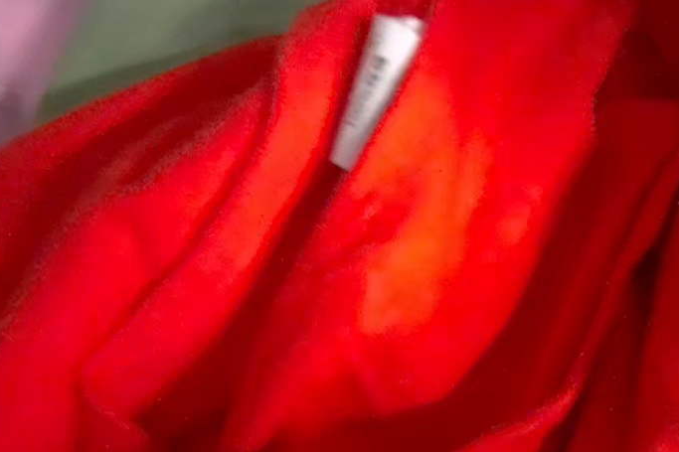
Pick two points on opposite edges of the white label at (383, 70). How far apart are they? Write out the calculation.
Physical span: about 3.0 cm
Edge pixels: (351, 168), (402, 16)
Apparent span = sqrt((402 - 351)^2 + (168 - 16)^2) = 160 px
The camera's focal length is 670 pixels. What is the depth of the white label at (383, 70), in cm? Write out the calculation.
Depth = focal length * physical span / apparent span = 670 * 3.0 / 160 = 12.6 cm
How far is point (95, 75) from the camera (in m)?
0.165
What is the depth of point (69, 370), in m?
0.115
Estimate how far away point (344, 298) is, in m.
0.110
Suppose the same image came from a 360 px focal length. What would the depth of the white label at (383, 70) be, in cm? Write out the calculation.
Depth = focal length * physical span / apparent span = 360 * 3.0 / 160 = 6.8 cm
